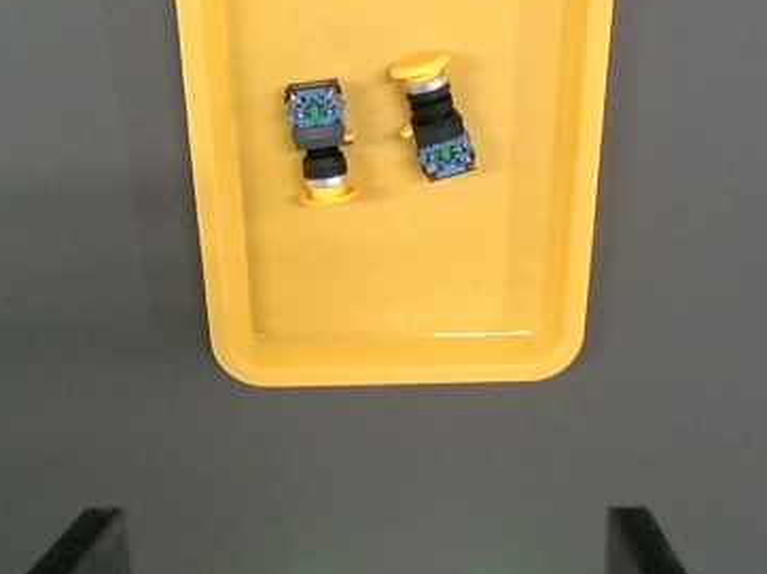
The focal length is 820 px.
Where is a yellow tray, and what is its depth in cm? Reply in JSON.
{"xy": [454, 278], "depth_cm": 59.8}
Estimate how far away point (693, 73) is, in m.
0.547
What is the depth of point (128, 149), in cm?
55.6
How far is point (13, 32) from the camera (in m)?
0.525
